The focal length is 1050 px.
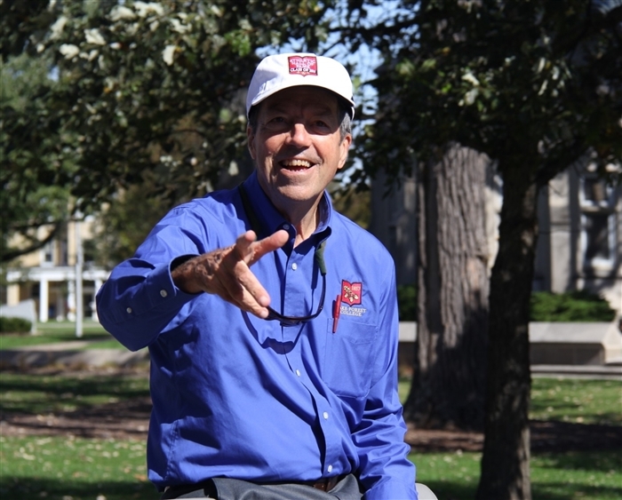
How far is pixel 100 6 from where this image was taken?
24.4 feet

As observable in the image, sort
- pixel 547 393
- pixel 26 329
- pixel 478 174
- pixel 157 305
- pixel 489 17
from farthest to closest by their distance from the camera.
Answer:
pixel 26 329, pixel 547 393, pixel 478 174, pixel 489 17, pixel 157 305

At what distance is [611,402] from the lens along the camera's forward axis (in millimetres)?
16016

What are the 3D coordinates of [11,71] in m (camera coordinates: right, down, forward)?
(-9.62, -5.75, 33.75)

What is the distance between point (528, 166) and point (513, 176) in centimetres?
15

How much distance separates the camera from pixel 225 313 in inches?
108

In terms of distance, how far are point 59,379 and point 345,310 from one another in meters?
20.1

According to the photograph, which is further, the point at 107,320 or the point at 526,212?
the point at 526,212

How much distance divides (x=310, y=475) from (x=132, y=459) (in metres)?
8.54

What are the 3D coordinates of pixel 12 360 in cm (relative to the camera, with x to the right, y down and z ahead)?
(-754, 279, 2652)

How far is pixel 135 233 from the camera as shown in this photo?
32.2m

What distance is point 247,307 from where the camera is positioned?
2287 mm

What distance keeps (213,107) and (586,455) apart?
19.8 feet

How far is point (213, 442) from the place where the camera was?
2719 mm

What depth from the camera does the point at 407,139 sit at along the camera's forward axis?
6562 mm

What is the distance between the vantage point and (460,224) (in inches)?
524

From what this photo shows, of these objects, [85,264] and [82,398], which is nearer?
[82,398]

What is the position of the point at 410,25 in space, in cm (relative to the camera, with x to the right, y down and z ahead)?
(70, -157, 730)

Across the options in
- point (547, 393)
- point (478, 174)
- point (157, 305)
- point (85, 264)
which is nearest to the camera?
point (157, 305)

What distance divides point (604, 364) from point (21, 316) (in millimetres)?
32576

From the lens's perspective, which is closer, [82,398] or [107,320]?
[107,320]

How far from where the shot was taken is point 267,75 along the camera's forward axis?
2.93 metres

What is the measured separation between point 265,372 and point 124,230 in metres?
30.0
